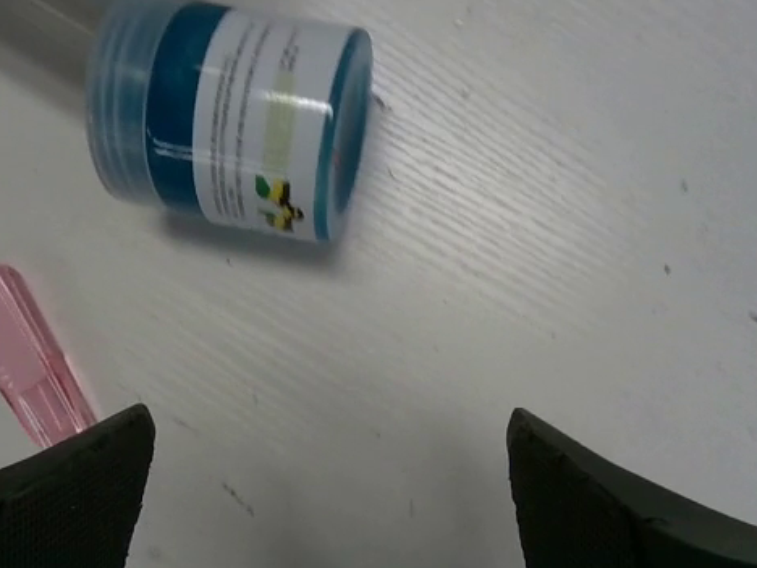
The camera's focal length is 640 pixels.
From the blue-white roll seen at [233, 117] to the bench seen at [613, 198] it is 13.3 cm.
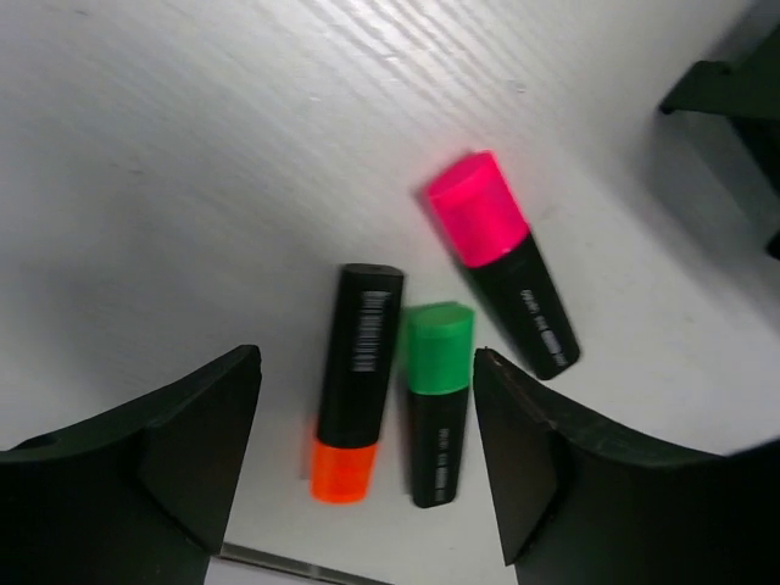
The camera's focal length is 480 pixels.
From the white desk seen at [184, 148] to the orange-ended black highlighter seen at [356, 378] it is 9.6 cm.
